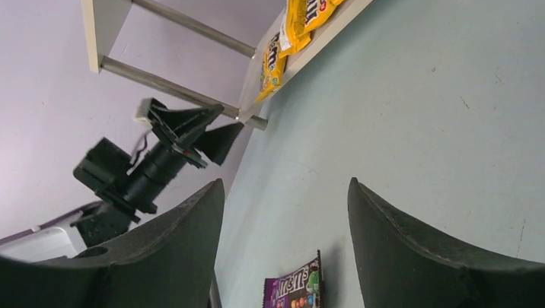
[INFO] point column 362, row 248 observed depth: 11.8 cm.
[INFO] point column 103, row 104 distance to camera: 75.7 cm.
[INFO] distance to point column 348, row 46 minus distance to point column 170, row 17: -24.3 cm.
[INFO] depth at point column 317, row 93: 51.5 cm.
